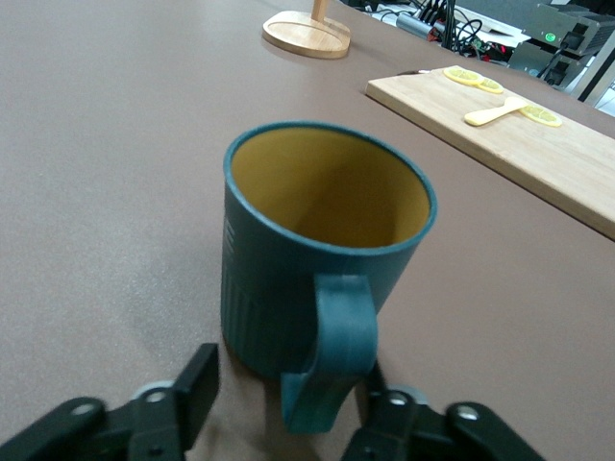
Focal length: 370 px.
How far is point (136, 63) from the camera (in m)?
0.404
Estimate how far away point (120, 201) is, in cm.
24.5
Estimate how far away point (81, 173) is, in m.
0.256
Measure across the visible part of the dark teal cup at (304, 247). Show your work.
Physical size ≈ 12.0 cm
Opposite edges: (253, 370), (353, 131)
Apparent size = √((353 − 253)² + (370 − 131)²) = 259 px
